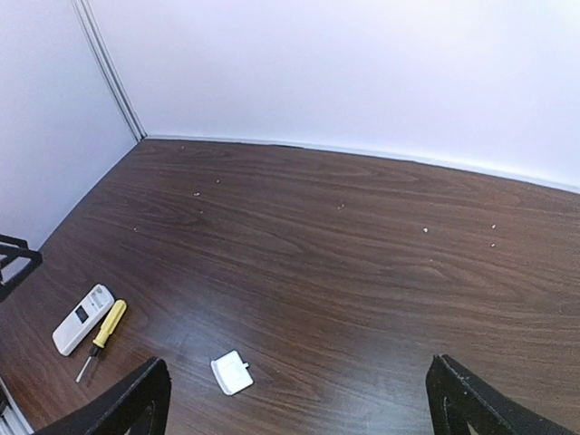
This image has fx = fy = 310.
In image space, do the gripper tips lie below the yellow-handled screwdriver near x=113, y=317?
Yes.

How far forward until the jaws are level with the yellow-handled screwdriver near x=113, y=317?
23.2 cm.

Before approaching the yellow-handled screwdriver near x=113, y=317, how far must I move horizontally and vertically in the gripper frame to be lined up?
Left: 27.3 cm and down: 21.0 cm.

